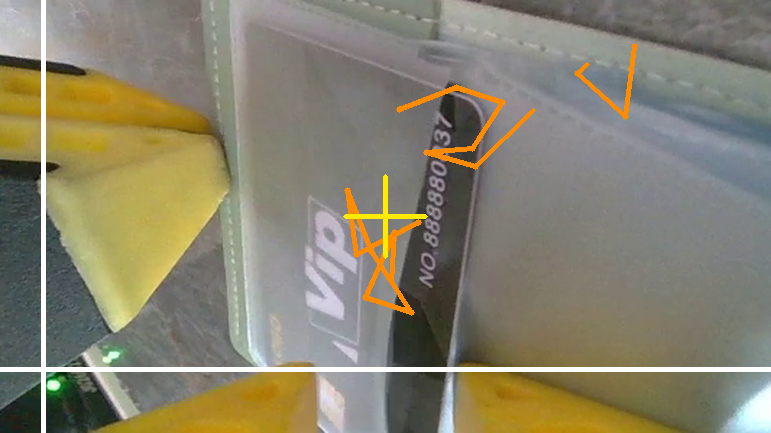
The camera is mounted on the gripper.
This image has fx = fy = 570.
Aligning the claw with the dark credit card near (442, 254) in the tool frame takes 9 millimetres right and 20 millimetres up.
